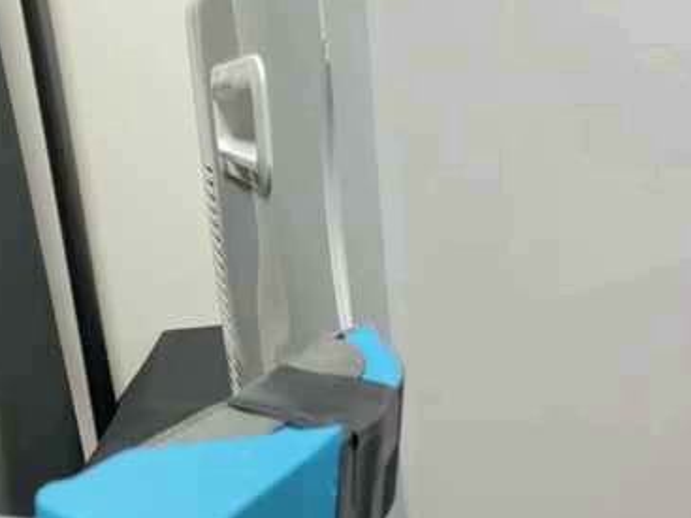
Tell me the distance between the camera and the spot at 142,306.
Depth: 1.324 m.

Tell which is farther away: the spot at 575,257 or the spot at 57,383.
The spot at 57,383 is the farther one.

distance the spot at 575,257 and the spot at 509,215
I get 0.020 m.

